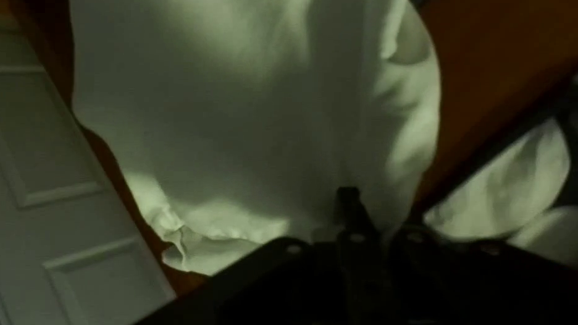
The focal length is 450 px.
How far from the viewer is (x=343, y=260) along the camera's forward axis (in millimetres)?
112

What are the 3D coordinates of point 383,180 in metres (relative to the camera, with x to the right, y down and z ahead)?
(0.032, 0.006, 0.156)

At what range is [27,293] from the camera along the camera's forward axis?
87.8cm

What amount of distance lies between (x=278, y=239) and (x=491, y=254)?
0.181ft

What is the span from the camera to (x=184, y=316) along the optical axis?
3.64 inches

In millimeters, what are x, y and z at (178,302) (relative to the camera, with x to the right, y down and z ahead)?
(-24, 30, 97)

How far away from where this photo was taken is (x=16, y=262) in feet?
2.977

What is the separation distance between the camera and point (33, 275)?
90.5cm

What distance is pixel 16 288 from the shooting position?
0.874 meters

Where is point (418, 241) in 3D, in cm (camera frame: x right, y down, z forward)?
(3.6, 2.2, 12.6)

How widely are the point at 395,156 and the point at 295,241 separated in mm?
53

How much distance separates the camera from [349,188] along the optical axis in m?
0.164

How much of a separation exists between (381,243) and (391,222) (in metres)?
0.016

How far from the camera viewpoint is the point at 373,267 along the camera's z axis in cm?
10.5

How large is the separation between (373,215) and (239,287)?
5.8cm

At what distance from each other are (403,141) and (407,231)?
0.116 ft

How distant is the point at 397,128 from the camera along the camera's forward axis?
154 mm
